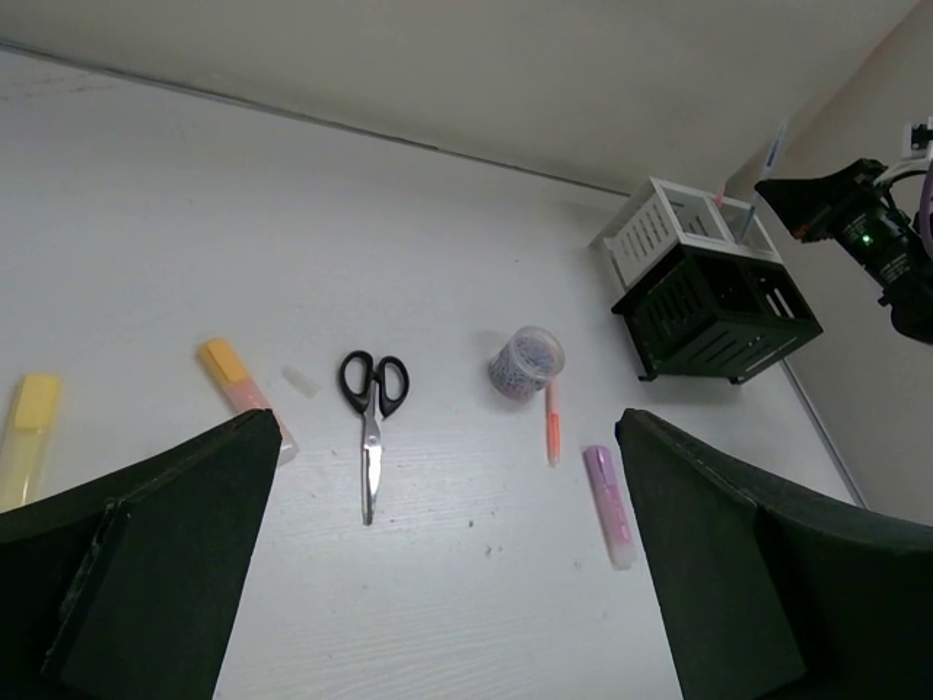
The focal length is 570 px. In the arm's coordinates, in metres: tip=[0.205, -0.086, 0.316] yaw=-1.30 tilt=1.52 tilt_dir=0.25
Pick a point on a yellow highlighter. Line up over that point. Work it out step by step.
Yellow highlighter: at (31, 422)
Spot straight below the gripper: (271, 633)
Gap right in the image: about -0.180 m
Gap up in the image: about 0.113 m
Image right, in the arm's axes = (cos(yaw), sin(yaw)) = (cos(-1.30), sin(-1.30)) = (0.267, -0.964)
Image up, in the arm's axes = (-sin(yaw), cos(yaw)) = (0.964, 0.267)
Move = gap right * image right + gap up * image up = -0.180 * (0.267, -0.964) + 0.113 * (0.964, 0.267) = (0.061, 0.204) m
New position = tip + move = (0.205, -0.086) + (0.061, 0.204) = (0.266, 0.118) m
Length of the move = sqrt(0.061^2 + 0.204^2) = 0.213 m
Lined up to begin with (within 0.02 m)? 0.213 >= 0.02, so no
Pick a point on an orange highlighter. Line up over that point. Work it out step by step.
Orange highlighter: at (225, 365)
Spot straight below the gripper: (271, 633)
Gap right in the image: about -0.074 m
Gap up in the image: about 0.188 m
Image right, in the arm's axes = (cos(yaw), sin(yaw)) = (cos(-1.30), sin(-1.30)) = (0.267, -0.964)
Image up, in the arm's axes = (-sin(yaw), cos(yaw)) = (0.964, 0.267)
Move = gap right * image right + gap up * image up = -0.074 * (0.267, -0.964) + 0.188 * (0.964, 0.267) = (0.161, 0.122) m
New position = tip + move = (0.205, -0.086) + (0.161, 0.122) = (0.366, 0.036) m
Length of the move = sqrt(0.161^2 + 0.122^2) = 0.202 m
Lined up to begin with (within 0.02 m)? 0.202 >= 0.02, so no
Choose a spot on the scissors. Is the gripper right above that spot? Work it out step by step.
Scissors: at (373, 393)
Spot straight below the gripper: (271, 633)
Gap right in the image: about 0.050 m
Gap up in the image: about 0.200 m
Image right, in the arm's axes = (cos(yaw), sin(yaw)) = (cos(-1.30), sin(-1.30)) = (0.267, -0.964)
Image up, in the arm's axes = (-sin(yaw), cos(yaw)) = (0.964, 0.267)
Move = gap right * image right + gap up * image up = 0.050 * (0.267, -0.964) + 0.200 * (0.964, 0.267) = (0.206, 0.005) m
New position = tip + move = (0.205, -0.086) + (0.206, 0.005) = (0.411, -0.081) m
Length of the move = sqrt(0.206^2 + 0.005^2) = 0.206 m
Lined up (within 0.02 m)? 0.206 >= 0.02, so no
